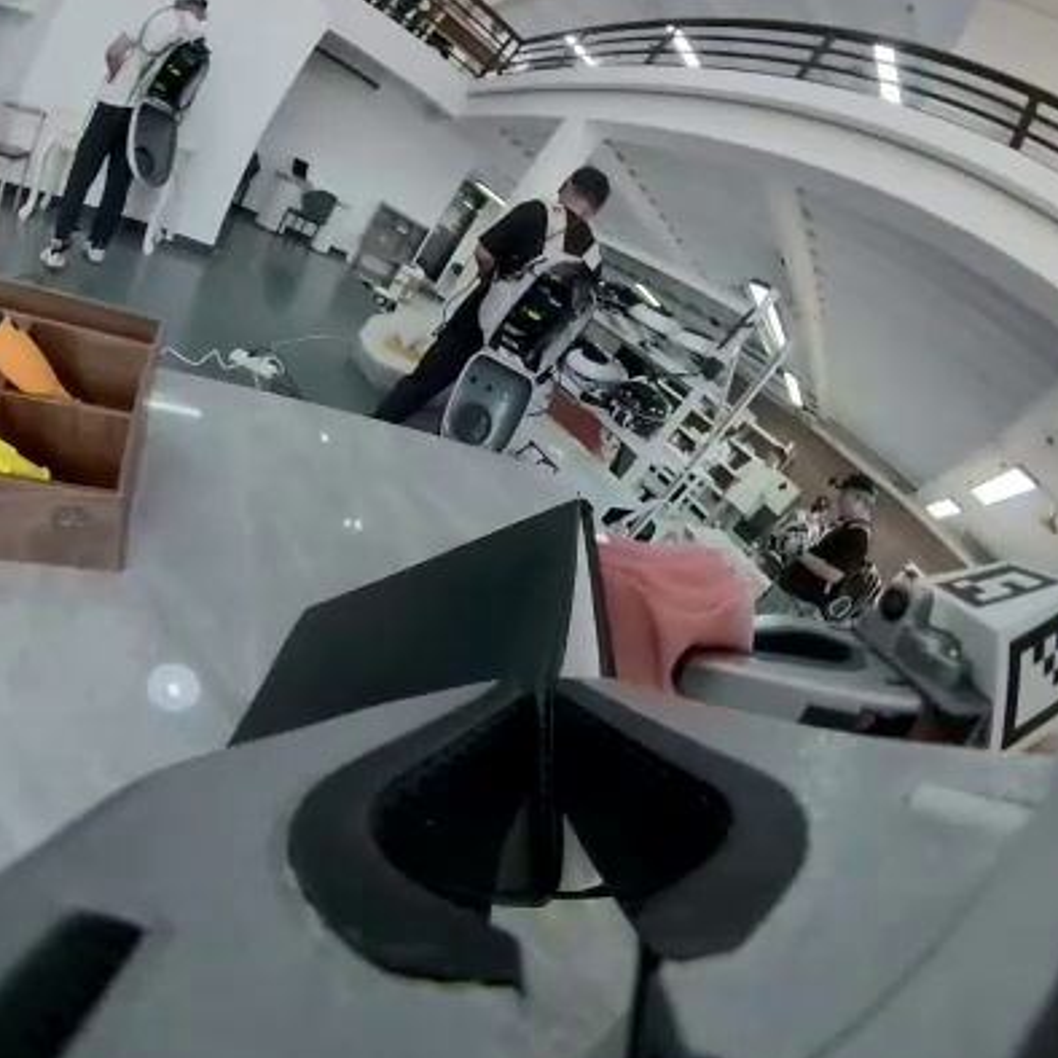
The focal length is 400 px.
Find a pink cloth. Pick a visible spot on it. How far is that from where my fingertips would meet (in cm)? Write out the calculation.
Where the fingertips would meet: pixel (564, 665), depth ≈ 11.0 cm
Pink cloth: pixel (675, 600), depth ≈ 15.3 cm
Ahead = object depth − fingertip depth = 15.3 − 11.0 = 4.3 cm
Right of the fingertips ≈ 4.7 cm
Down from the fingertips ≈ -0.5 cm
Total distance = √(ahead² + right² + down²) = √(4.3² + 4.7² + (-0.5)²) = 6.4 cm
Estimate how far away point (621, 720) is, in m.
0.078
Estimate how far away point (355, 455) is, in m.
0.487
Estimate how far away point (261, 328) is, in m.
2.219
